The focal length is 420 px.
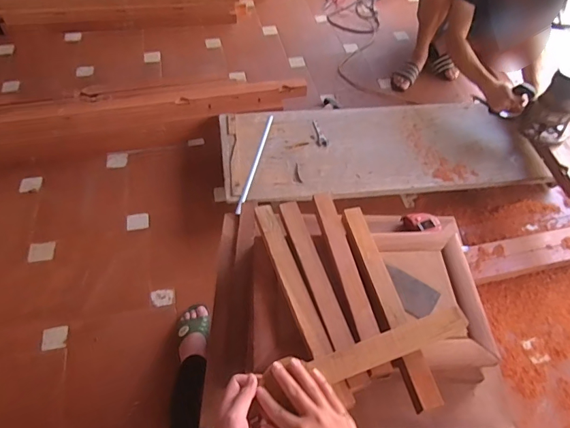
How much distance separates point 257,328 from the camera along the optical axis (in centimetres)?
65.2

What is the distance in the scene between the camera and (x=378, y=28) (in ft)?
7.51

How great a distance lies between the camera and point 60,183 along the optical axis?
5.139 feet

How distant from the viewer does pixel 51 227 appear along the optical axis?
144.4 cm

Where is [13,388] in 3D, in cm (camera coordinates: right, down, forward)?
(-72.4, 46.7, 111.2)

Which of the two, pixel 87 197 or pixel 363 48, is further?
pixel 363 48

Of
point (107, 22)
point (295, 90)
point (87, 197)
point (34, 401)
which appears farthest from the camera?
point (107, 22)

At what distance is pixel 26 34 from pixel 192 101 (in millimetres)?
1265

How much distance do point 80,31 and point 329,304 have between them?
86.70 inches

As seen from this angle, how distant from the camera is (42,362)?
115.0cm

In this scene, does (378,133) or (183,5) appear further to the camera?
(183,5)

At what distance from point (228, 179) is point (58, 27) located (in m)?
1.56

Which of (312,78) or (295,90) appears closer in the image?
(295,90)

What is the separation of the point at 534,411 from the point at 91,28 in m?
2.49

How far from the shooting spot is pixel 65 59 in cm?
206.5

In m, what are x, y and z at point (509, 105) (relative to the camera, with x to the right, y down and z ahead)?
(0.792, -0.383, 1.469)

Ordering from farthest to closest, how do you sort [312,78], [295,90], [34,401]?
1. [312,78]
2. [295,90]
3. [34,401]

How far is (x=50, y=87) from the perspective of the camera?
72.69 inches

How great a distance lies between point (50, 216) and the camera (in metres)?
1.47

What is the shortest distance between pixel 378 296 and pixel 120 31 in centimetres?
211.9

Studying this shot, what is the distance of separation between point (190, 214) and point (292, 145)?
439 millimetres

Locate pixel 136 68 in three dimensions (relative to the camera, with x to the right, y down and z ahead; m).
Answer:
(-0.721, -0.706, 2.023)

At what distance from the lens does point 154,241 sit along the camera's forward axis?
4.618 ft
